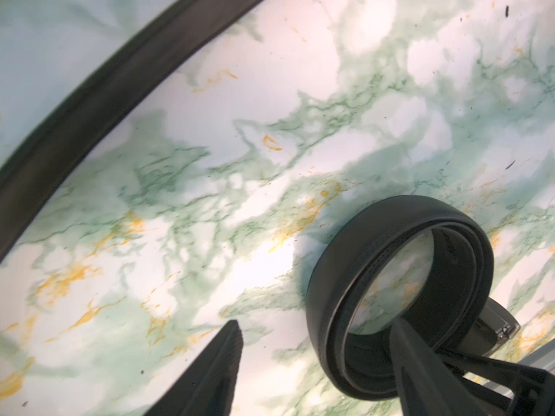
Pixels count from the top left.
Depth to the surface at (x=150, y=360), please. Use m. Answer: 0.170 meters
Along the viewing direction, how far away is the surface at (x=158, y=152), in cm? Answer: 13.3 centimeters
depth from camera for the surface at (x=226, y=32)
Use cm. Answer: 12.0 centimeters
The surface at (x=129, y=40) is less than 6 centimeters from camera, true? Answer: nope
